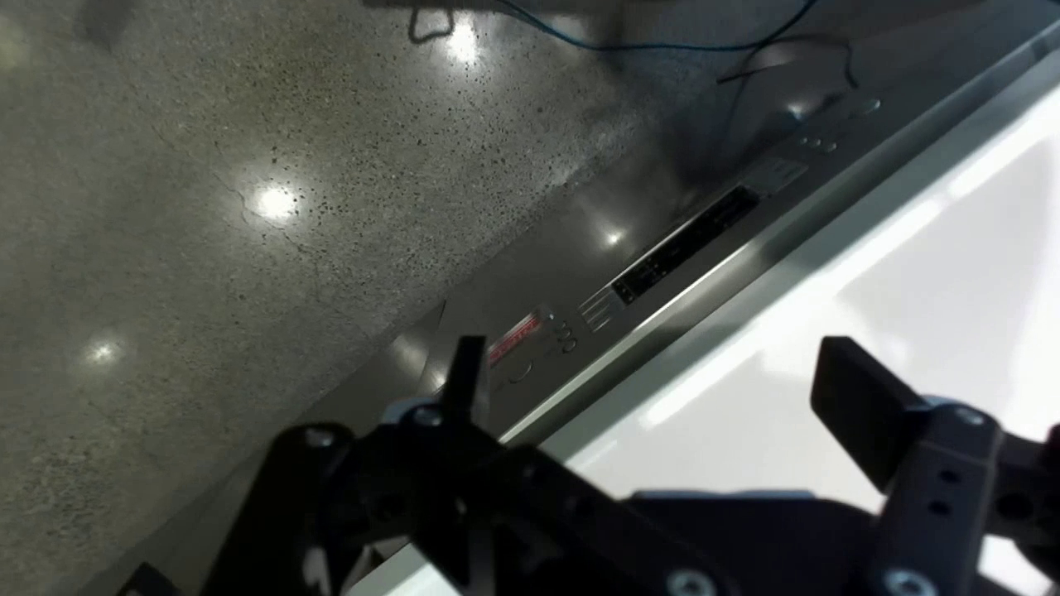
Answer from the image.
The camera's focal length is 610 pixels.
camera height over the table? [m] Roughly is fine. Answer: Roughly 0.31 m.
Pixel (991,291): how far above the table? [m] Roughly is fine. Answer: Roughly 0.00 m.
